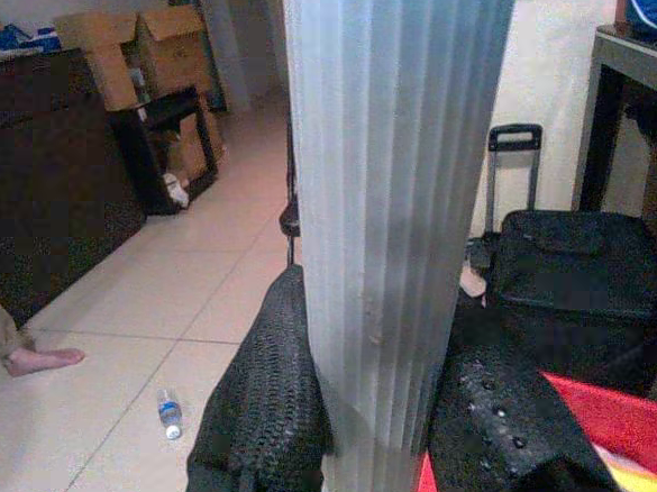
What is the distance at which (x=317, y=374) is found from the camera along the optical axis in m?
0.07

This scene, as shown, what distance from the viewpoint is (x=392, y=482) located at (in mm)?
81

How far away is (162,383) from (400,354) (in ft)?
4.16

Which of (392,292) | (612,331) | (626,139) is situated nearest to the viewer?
(392,292)

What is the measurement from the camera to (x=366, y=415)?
6.8 centimetres

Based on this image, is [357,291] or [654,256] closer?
[357,291]

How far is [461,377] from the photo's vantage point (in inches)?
2.87

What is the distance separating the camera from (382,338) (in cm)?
6.0

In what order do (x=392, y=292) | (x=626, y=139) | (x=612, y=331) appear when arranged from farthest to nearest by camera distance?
(x=626, y=139) > (x=612, y=331) > (x=392, y=292)

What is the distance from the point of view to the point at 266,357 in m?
0.07

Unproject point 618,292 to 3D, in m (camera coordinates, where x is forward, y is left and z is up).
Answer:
(0.914, -0.584, -0.094)

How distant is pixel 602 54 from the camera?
108.6 cm

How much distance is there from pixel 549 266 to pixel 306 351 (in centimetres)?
106.9

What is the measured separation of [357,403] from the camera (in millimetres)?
67

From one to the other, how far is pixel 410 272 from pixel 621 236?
1.22m

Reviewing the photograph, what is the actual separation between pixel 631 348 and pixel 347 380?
1040 millimetres

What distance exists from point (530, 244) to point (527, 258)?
79mm

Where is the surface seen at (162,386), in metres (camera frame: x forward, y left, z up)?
(1.185, 0.441, -0.373)

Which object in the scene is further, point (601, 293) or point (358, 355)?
point (601, 293)

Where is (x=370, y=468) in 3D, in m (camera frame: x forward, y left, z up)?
(0.078, -0.007, -0.039)

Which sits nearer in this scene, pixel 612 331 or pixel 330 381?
pixel 330 381

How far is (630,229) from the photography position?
42.78 inches

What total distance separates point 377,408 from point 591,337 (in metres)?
1.00
